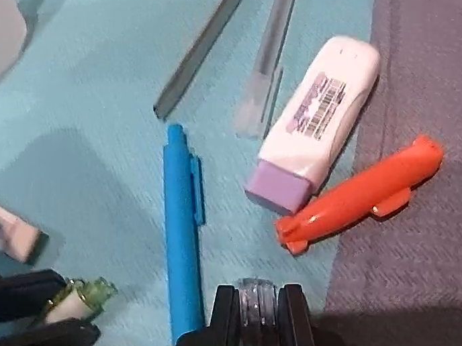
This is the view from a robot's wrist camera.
If a robot mixed up left and right and fetched what it thought was the right one of the blue pen at [182, 229] and the white-and-purple correction tape at [318, 125] in this image, which would it bring, the white-and-purple correction tape at [318, 125] or the blue pen at [182, 229]?
Answer: the blue pen
If this photo were rotated a quarter turn clockwise, would the blue pen at [182, 229] end up below or above the white-and-purple correction tape at [318, 125]?
Answer: above
